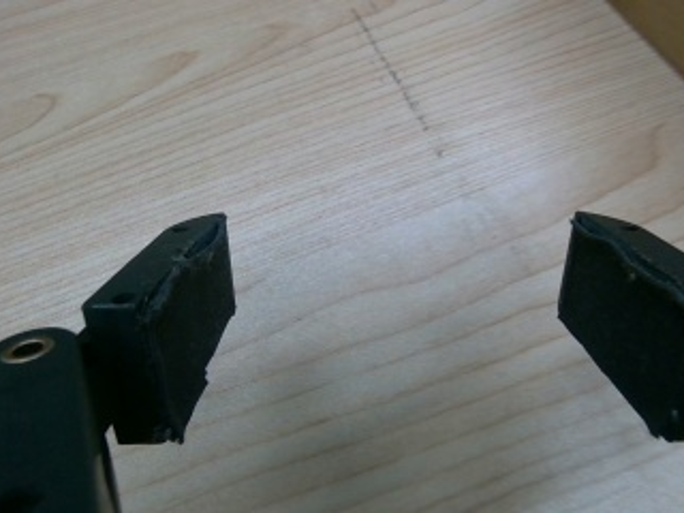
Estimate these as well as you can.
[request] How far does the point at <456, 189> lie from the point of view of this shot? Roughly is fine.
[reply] 0.14 meters
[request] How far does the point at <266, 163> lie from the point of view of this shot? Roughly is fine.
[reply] 0.15 meters
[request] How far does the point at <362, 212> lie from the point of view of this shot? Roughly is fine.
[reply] 0.14 meters
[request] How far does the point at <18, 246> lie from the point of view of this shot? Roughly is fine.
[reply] 0.14 meters
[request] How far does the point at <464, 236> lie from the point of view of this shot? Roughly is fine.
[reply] 0.13 meters
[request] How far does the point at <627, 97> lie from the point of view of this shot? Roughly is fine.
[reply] 0.15 meters
